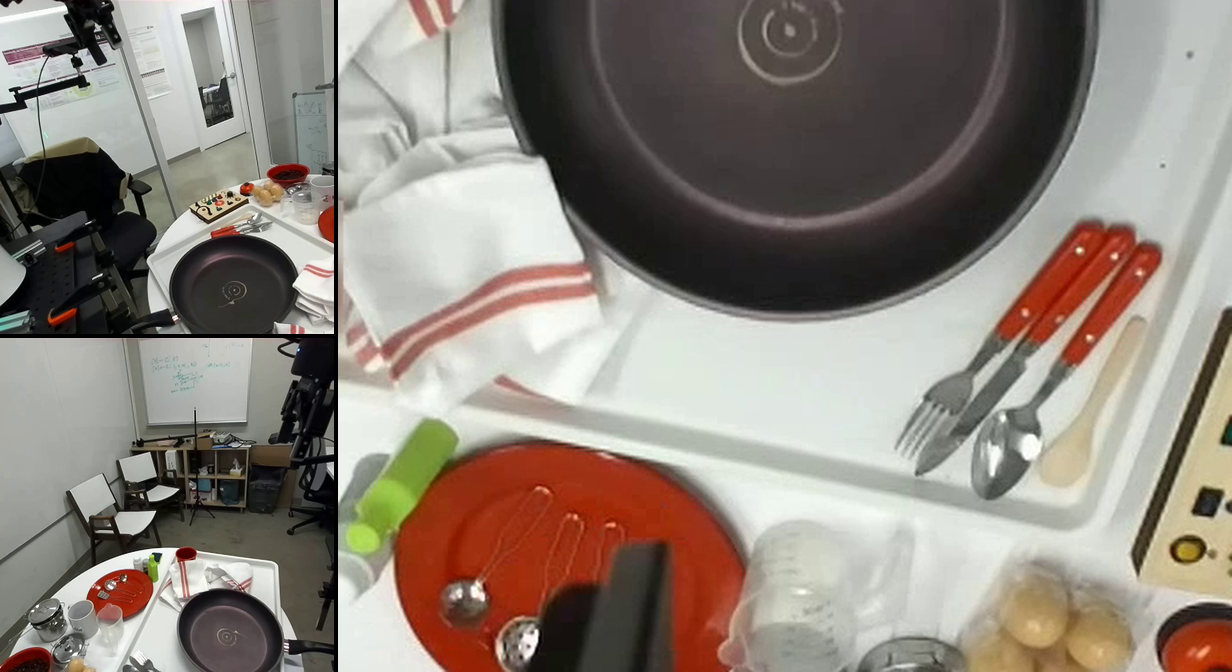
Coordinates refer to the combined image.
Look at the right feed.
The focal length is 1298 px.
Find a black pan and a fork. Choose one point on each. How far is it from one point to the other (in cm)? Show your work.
Black pan: pixel (792, 156), depth ≈ 75.7 cm
Fork: pixel (1031, 296), depth ≈ 78.0 cm
Difference across the image ≈ 16.4 cm
Depth difference = 78.0 − 75.7 = 2.3 cm
Distance = √(difference across the image² + depth difference²) = √(16.4² + 2.3²) = 16.6 cm
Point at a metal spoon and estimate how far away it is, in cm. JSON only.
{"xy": [1110, 305], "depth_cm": 77.5}
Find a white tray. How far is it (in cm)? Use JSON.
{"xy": [1181, 13], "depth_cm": 69.4}
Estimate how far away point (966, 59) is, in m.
0.718
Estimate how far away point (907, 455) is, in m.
0.853
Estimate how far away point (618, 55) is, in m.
0.737
